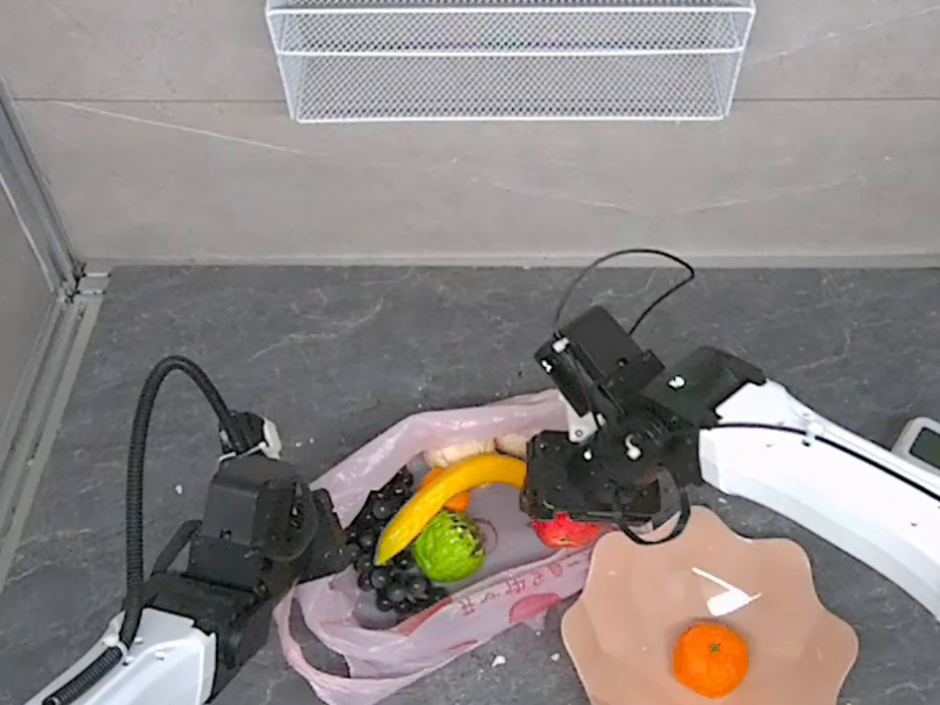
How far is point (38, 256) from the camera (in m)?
1.219
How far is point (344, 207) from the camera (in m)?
1.205
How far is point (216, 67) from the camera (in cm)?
104.8
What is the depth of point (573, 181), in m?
1.182
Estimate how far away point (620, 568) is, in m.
0.930
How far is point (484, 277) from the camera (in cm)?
122.4
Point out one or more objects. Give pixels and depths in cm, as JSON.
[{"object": "white wire mesh basket", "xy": [689, 3], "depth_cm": 93.9}]
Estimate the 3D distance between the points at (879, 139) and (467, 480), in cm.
61.9
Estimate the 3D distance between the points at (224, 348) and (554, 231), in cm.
42.3
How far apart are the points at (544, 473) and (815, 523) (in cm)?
25.1
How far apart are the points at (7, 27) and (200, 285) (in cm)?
35.2
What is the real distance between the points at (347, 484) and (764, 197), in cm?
63.0
